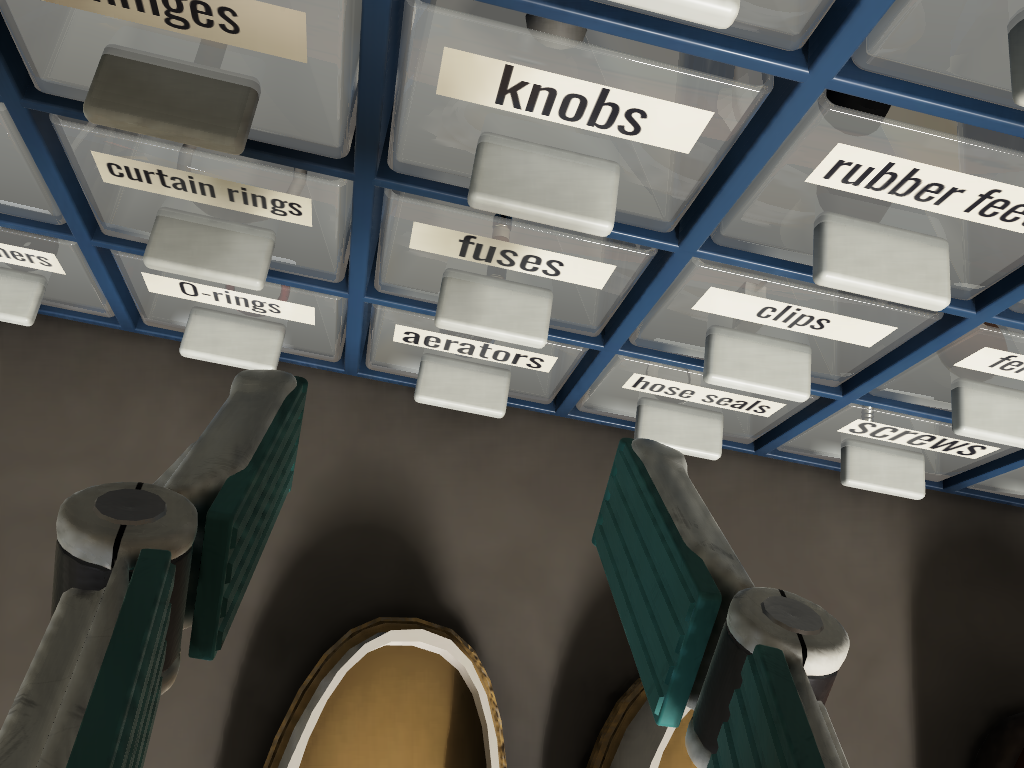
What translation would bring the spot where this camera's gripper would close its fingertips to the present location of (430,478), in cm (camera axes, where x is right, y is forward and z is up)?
(-2.3, 20.4, -1.6)

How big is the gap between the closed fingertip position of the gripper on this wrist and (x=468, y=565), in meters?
0.20

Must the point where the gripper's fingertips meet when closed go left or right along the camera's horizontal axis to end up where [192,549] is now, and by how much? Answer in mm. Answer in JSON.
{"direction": "left", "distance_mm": 32}

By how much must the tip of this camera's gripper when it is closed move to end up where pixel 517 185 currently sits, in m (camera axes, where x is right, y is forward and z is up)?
(0.012, 0.051, 0.069)

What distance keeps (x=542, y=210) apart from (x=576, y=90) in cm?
3.0

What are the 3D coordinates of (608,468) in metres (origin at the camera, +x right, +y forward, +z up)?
(0.041, 0.390, -0.036)

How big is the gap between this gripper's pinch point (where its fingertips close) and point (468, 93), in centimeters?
9.4

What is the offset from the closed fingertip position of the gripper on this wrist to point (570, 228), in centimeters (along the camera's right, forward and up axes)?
(2.4, 5.4, 5.9)

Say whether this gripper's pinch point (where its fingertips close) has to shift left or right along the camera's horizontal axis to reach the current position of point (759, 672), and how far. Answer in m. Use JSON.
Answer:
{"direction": "right", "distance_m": 0.043}

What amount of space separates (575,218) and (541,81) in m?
0.04

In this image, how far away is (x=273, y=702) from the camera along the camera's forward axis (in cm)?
33.6

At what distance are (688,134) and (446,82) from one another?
2.19 inches

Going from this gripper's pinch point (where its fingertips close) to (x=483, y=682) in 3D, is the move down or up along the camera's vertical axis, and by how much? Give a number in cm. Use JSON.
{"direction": "down", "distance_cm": 8.7}

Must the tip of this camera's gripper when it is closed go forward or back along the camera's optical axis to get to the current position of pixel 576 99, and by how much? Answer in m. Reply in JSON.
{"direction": "forward", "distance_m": 0.034}

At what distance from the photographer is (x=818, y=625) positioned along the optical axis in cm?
13.0

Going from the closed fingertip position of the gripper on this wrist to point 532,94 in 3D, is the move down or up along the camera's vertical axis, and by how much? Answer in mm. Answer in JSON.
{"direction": "up", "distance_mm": 86}

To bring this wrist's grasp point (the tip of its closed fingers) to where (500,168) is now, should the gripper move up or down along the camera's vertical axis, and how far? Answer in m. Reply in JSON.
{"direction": "up", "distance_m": 0.073}

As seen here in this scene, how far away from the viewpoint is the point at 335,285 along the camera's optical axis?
1.019ft

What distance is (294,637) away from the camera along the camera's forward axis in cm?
34.5

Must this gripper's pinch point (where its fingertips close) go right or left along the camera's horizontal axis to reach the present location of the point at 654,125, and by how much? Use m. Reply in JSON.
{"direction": "right", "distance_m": 0.042}
